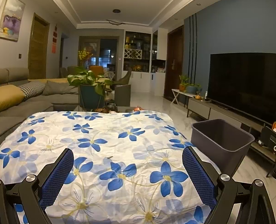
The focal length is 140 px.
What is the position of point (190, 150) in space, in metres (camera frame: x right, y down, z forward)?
(0.043, 0.031, 0.106)

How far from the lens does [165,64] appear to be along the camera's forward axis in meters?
4.60

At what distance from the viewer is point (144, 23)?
14.178 feet

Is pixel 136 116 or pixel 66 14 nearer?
pixel 136 116

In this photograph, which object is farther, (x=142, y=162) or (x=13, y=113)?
(x=13, y=113)

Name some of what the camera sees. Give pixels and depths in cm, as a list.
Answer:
- tiny dark scrap (110, 157): 37.9 cm
- grey bin (222, 142): 58.0 cm
- potted plant (89, 89): 78.0 cm

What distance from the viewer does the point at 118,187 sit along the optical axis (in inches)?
11.07

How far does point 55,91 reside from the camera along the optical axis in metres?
1.92

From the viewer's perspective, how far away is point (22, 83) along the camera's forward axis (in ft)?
5.46

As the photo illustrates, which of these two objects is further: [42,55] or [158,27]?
[158,27]

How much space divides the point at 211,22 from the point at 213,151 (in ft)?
9.36

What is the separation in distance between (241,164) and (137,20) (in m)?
4.88

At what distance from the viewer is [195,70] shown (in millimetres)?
2894

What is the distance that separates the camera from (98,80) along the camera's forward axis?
82.2 cm

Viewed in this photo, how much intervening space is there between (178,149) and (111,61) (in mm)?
5051

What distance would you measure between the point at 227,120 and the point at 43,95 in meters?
2.72

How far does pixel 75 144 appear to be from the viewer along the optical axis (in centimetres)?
40.6

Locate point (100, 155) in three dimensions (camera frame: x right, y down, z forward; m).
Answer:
(-0.106, 0.126, 0.379)
